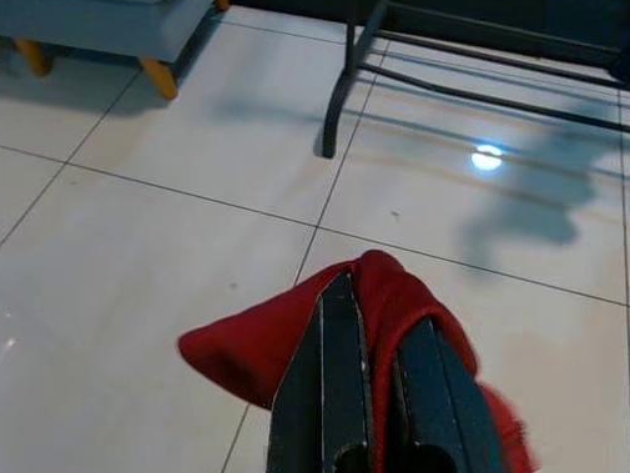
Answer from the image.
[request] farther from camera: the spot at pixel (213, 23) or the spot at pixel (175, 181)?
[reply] The spot at pixel (213, 23)
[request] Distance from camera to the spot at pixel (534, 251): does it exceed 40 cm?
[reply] Yes
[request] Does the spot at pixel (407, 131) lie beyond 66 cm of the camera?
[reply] Yes
